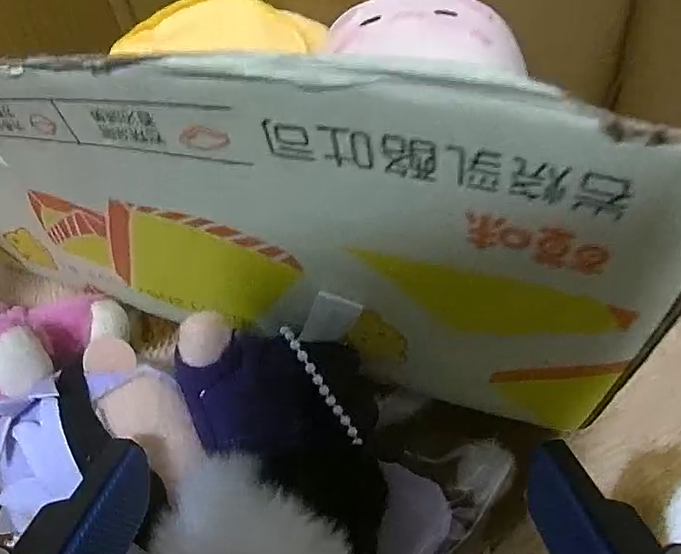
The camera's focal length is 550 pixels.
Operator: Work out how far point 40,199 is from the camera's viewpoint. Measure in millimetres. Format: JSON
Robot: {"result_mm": 138}
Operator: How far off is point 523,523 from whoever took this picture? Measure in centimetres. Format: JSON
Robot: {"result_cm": 14.1}
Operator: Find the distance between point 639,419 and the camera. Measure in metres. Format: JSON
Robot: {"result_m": 0.152}
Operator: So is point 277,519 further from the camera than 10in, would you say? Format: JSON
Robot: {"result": false}
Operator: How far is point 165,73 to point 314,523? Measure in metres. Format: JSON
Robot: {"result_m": 0.089}
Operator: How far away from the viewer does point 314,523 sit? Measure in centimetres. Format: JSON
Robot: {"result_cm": 10.5}
